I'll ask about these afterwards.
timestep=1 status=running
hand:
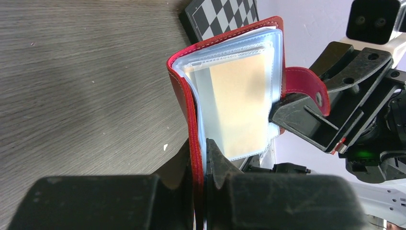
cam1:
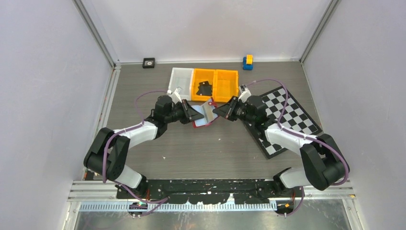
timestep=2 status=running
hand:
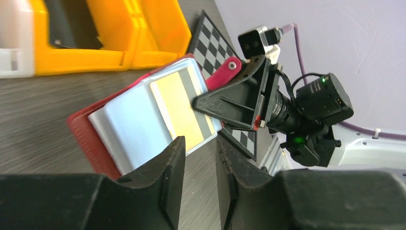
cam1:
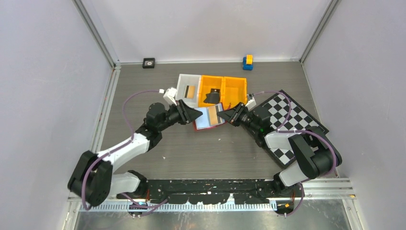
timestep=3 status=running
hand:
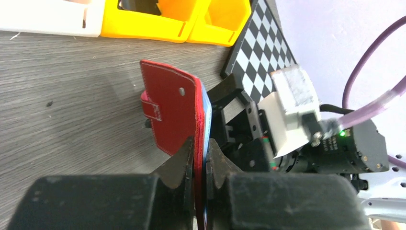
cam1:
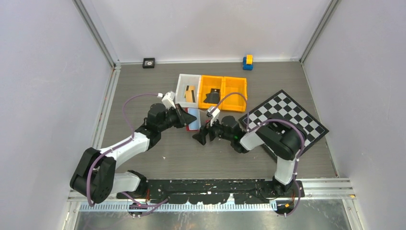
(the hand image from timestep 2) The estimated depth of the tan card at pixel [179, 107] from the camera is 22 centimetres.
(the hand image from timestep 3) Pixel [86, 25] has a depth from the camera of 19 centimetres.
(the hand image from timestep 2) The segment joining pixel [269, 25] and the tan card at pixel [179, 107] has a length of 58 centimetres.
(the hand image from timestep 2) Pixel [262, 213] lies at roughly 4 centimetres from the camera.
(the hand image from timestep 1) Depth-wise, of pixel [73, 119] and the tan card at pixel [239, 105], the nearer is the tan card at pixel [239, 105].
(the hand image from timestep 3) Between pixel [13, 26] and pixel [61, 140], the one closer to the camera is pixel [13, 26].
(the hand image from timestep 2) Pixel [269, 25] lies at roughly 67 centimetres from the camera.
